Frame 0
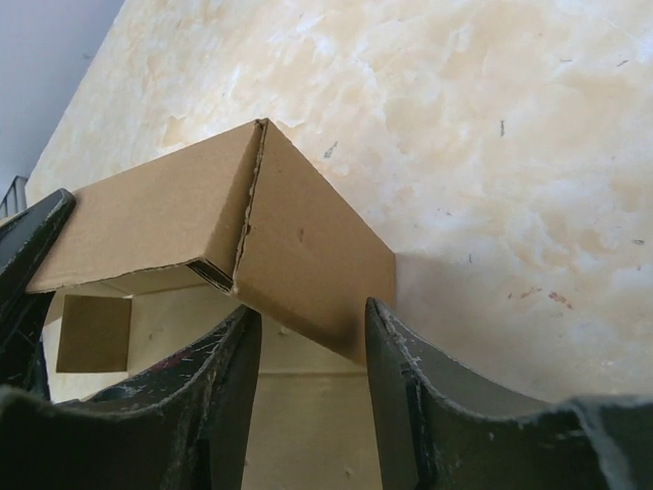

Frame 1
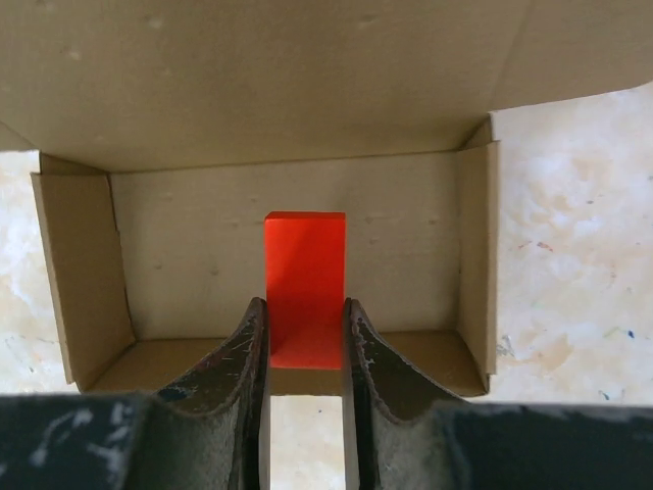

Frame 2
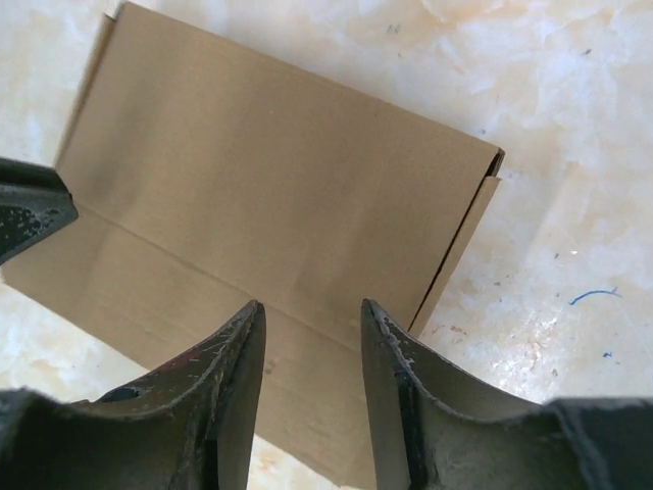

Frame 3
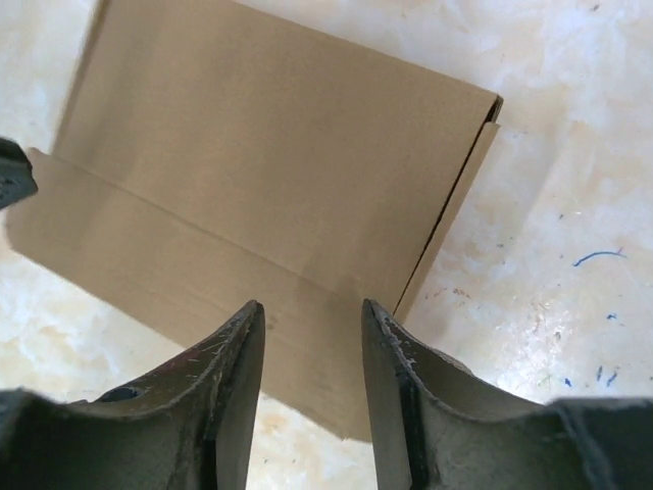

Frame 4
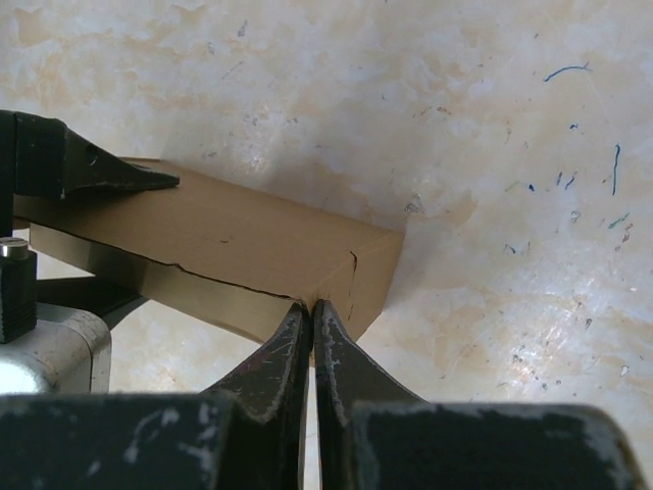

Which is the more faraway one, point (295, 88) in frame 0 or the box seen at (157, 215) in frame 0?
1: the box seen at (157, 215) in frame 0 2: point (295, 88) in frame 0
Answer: 2
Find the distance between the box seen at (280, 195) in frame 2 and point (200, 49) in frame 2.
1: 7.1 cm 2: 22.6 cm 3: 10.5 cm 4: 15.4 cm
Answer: 1
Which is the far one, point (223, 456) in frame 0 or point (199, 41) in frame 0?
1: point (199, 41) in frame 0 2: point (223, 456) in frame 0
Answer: 1
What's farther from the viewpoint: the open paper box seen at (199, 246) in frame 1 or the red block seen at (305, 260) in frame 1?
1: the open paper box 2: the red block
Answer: 1
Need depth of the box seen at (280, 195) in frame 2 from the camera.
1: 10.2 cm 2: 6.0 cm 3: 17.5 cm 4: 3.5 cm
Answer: 3
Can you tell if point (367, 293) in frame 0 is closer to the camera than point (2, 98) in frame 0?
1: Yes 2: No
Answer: 1
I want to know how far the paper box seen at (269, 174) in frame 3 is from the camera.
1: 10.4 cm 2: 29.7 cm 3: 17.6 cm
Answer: 3
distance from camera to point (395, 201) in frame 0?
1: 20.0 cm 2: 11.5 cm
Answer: 1
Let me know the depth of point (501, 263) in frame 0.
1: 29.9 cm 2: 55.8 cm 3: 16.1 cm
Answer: 3
